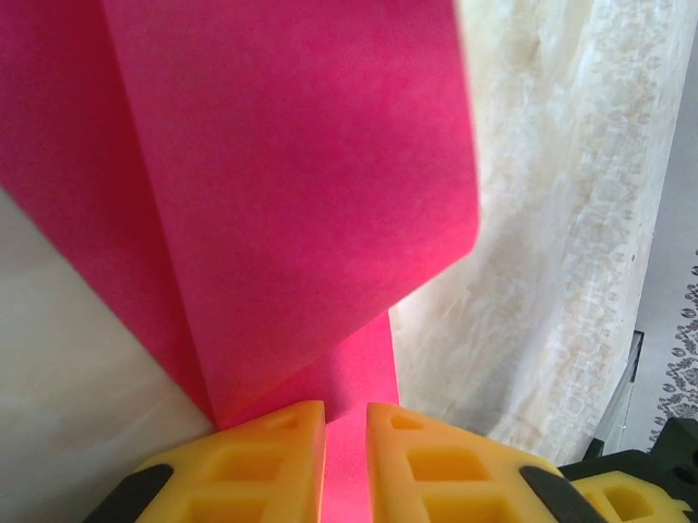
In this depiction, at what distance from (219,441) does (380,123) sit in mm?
66

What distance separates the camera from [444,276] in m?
0.13

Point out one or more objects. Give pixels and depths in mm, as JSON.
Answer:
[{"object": "paper", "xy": [295, 196], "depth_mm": 74}]

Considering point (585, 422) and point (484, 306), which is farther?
point (585, 422)

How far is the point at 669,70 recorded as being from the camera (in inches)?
13.17

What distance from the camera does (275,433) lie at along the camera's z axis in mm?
74

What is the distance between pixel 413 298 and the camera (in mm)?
119

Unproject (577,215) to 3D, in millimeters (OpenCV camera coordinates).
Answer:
(124, -26, 225)

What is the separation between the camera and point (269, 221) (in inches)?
2.82

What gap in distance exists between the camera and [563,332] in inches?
10.06

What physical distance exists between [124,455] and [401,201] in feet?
0.23

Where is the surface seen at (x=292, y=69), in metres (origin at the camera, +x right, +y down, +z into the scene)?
(-0.008, -0.031, 0.068)

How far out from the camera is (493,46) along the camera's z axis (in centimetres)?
12.3

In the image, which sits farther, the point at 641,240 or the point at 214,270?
the point at 641,240

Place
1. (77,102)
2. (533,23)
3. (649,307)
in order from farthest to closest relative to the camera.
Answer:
(649,307), (533,23), (77,102)

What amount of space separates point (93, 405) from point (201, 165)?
0.123ft

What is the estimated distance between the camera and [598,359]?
1.205ft

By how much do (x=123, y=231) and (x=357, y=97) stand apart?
4.7 centimetres
